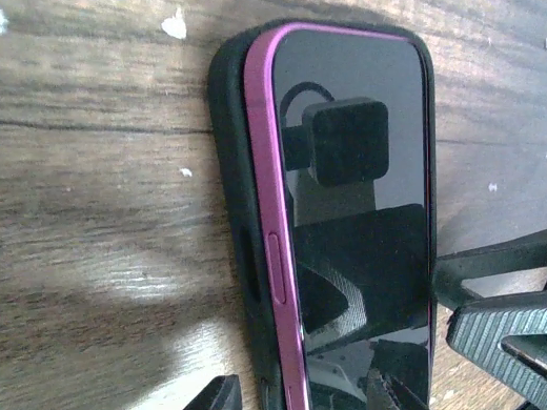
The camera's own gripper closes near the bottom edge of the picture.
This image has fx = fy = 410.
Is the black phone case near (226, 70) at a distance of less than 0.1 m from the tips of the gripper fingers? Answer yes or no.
yes

